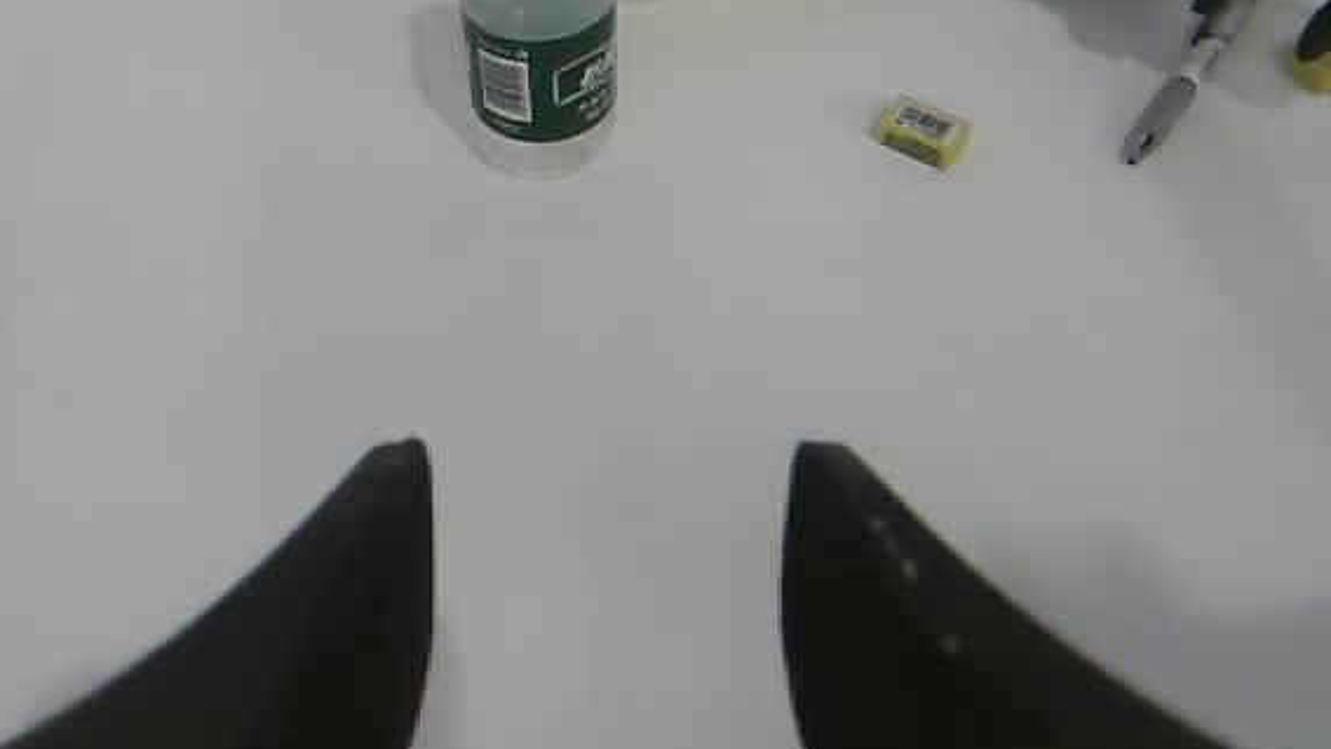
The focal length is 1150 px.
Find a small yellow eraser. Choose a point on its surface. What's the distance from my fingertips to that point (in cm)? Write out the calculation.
Where the fingertips would meet: pixel (607, 557), depth ≈ 12.0 cm
Small yellow eraser: pixel (921, 130), depth ≈ 47.2 cm
Forward = object depth − fingertip depth = 47.2 − 12.0 = 35.2 cm
Right of the fingertips ≈ 13.6 cm
Down from the fingertips ≈ -7.0 cm
Total distance = √(forward² + right² + down²) = √(35.2² + 13.6² + (-7.0)²) = 38.4 cm
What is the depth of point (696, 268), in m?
0.442
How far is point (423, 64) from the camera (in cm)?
52.1
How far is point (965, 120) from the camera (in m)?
0.474
